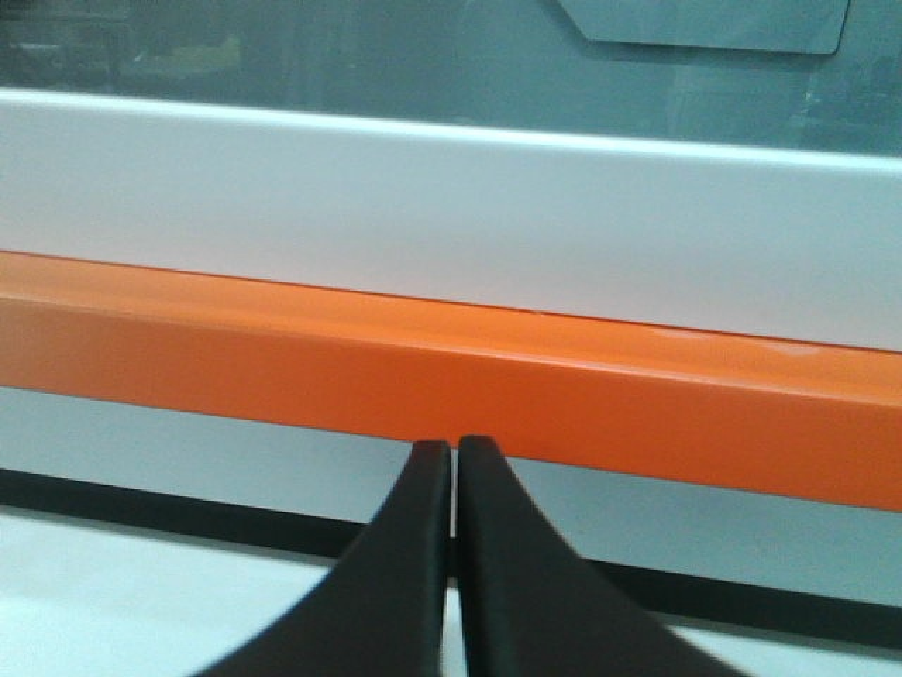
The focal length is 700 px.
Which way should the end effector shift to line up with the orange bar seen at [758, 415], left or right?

right

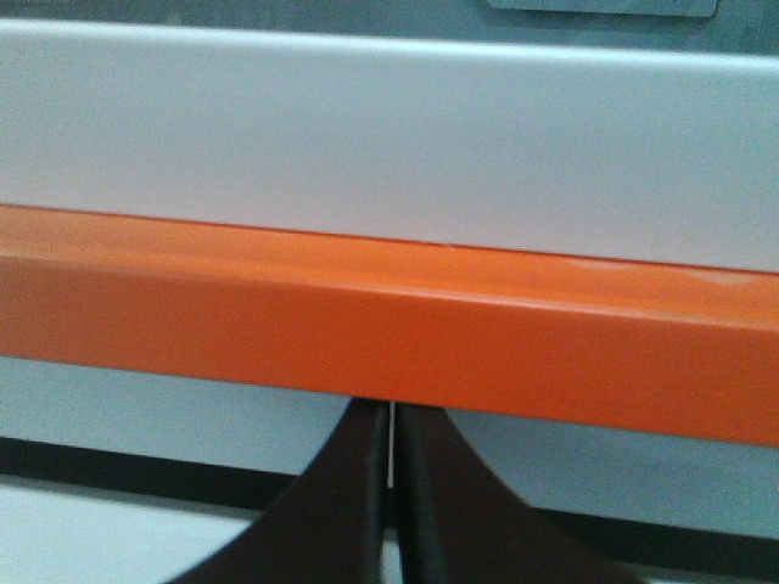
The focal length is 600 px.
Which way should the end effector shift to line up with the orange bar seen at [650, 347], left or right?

right

